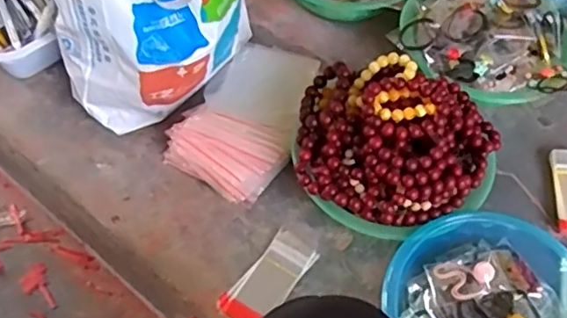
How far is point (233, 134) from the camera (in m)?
0.773
